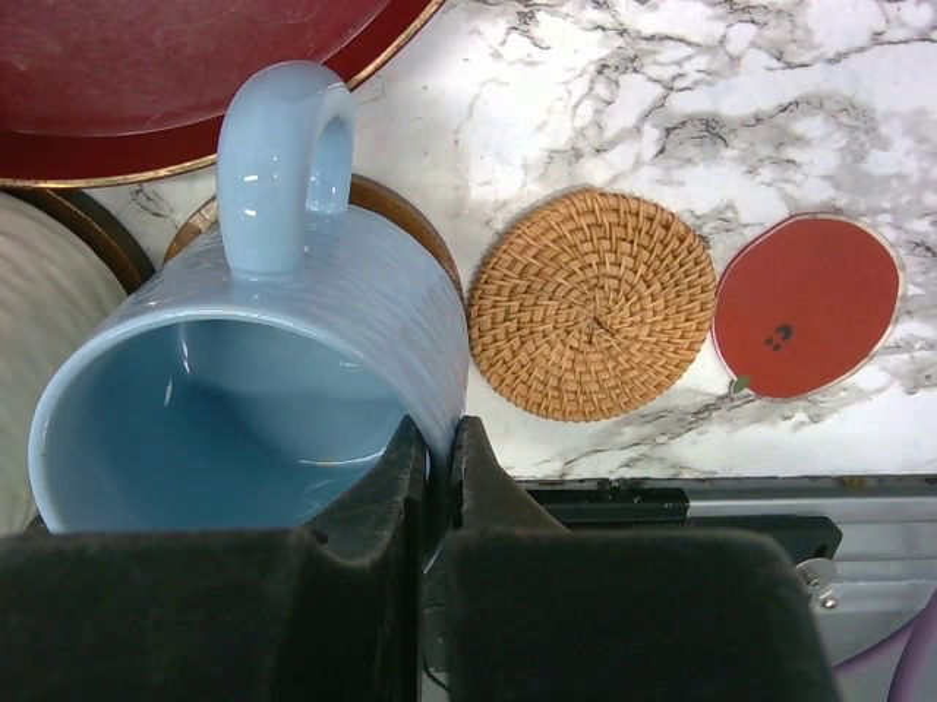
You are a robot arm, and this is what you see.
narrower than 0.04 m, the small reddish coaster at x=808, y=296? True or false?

false

